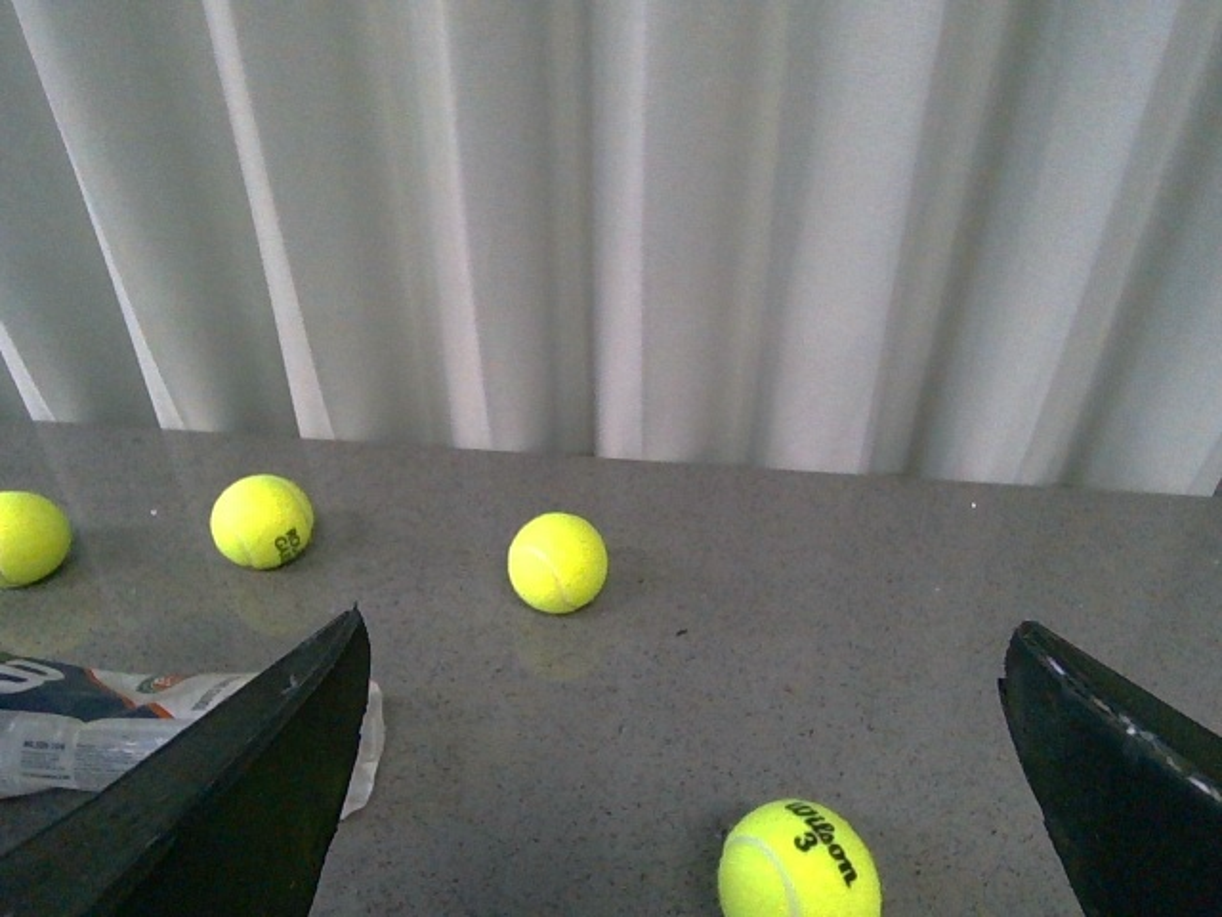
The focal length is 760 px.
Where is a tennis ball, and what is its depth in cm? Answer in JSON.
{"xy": [795, 860], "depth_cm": 30.5}
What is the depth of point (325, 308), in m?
0.66
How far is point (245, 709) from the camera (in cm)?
7.8
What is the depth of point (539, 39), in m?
0.56
